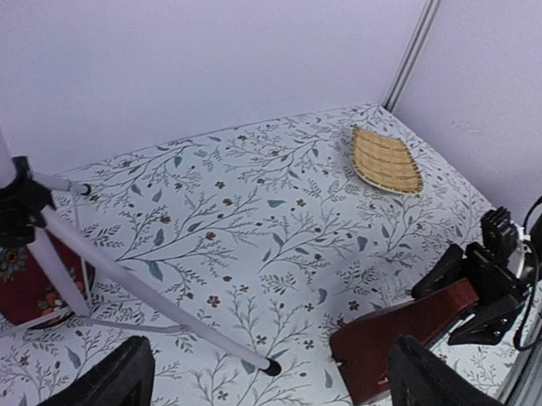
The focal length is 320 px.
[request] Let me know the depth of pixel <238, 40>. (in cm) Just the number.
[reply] 51.1
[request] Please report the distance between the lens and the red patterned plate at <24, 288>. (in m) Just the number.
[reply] 0.329
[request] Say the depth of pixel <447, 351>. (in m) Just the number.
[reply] 0.405
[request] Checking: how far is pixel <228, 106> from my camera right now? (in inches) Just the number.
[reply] 24.1
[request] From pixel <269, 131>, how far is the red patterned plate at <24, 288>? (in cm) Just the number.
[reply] 54.4
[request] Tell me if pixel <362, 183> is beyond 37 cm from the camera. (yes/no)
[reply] yes
